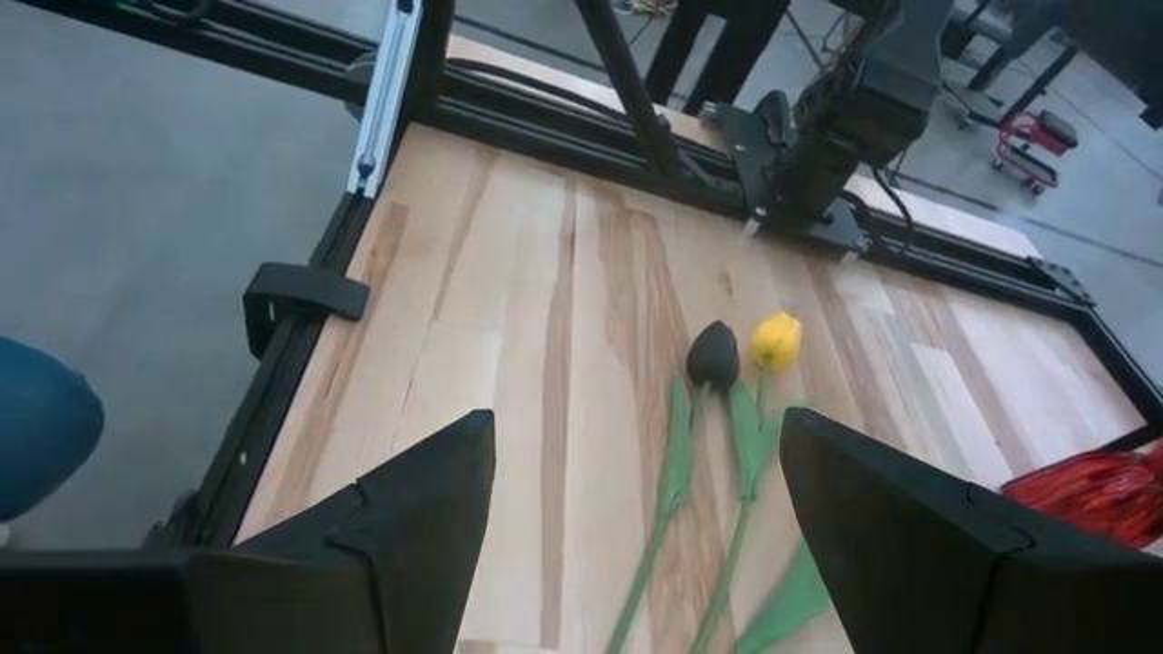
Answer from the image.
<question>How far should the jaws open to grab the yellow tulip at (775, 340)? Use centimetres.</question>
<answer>3.4</answer>
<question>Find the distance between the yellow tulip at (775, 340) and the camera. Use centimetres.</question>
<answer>40.2</answer>
